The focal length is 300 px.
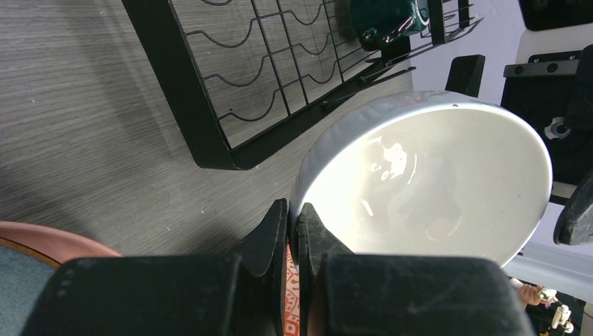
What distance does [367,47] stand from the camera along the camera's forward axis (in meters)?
0.42

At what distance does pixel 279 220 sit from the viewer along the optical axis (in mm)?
111

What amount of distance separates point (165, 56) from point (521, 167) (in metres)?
0.21

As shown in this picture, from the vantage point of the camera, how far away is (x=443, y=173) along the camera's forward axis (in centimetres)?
16.1

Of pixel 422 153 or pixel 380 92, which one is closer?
pixel 422 153

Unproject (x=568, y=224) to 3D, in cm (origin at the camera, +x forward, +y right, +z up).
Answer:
(12.6, 11.5, -2.3)

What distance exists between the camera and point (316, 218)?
4.49 inches

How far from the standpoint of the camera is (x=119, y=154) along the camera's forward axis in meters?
0.22

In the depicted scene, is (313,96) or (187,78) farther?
(313,96)

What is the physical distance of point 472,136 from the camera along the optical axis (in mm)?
137

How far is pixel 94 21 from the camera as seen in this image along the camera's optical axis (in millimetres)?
209

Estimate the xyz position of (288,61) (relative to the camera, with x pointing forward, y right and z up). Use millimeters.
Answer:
(334, -9, 119)

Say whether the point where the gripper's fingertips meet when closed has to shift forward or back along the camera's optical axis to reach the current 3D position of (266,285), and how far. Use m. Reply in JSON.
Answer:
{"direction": "back", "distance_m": 0.086}

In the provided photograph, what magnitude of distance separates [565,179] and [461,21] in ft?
1.50

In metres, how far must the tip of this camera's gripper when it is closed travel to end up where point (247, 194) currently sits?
0.18

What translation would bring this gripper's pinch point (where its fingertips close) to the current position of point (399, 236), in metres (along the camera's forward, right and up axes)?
(0.027, 0.063, -0.021)

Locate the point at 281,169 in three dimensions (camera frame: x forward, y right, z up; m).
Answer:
(0.360, -0.018, -0.001)

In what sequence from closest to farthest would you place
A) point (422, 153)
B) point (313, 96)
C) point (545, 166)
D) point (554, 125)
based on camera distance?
point (545, 166) → point (422, 153) → point (554, 125) → point (313, 96)

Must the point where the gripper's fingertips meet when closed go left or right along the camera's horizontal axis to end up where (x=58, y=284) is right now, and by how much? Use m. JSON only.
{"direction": "left", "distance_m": 0.022}

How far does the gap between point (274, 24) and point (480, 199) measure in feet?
0.85

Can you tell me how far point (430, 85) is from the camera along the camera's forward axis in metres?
0.70

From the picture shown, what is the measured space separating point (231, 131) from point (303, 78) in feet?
0.37

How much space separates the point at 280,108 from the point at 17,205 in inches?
9.14

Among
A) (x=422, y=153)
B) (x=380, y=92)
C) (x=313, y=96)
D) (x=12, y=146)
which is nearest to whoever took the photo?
(x=422, y=153)

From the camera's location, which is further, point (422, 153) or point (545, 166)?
point (422, 153)

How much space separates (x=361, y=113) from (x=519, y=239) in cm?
10.4

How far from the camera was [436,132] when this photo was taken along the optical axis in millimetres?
145
